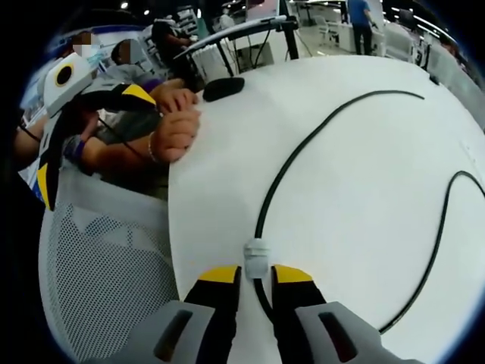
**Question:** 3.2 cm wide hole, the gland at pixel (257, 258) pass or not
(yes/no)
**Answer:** yes

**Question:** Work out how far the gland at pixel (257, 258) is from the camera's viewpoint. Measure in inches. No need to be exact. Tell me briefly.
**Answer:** The gland at pixel (257, 258) has a depth from the camera of 5 in.

